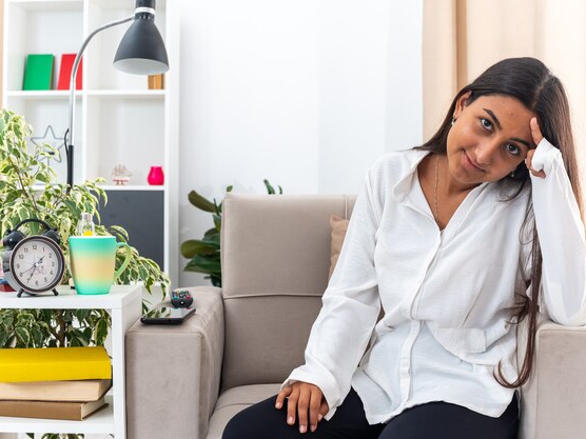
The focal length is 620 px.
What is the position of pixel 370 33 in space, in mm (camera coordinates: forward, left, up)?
(3003, -379, 912)

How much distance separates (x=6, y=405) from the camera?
1365mm

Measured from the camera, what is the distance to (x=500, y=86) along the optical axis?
121 cm

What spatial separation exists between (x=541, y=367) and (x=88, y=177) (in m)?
2.40

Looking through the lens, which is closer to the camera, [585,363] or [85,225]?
[585,363]

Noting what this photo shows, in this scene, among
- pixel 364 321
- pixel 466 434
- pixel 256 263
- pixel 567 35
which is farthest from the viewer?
pixel 567 35

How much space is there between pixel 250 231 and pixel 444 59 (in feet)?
4.49

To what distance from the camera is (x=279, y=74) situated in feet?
10.1

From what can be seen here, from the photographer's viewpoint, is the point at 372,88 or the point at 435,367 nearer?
the point at 435,367

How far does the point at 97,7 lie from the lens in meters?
2.98

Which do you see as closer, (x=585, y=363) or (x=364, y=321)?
(x=585, y=363)

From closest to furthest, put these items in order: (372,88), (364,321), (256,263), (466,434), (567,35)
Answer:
(466,434) → (364,321) → (256,263) → (567,35) → (372,88)

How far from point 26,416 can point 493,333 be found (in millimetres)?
1019

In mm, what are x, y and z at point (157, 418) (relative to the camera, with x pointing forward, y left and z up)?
(1283, 281, -413)

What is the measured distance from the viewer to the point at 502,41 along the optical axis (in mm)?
2533

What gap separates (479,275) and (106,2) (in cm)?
246

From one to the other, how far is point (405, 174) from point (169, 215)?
1.73 metres

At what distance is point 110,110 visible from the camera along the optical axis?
3129 millimetres

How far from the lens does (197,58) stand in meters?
3.10

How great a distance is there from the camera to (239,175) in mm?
3109

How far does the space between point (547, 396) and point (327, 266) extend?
0.76 meters

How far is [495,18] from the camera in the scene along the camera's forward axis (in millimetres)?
2533

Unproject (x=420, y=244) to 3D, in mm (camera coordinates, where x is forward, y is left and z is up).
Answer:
(1299, -269, -54)
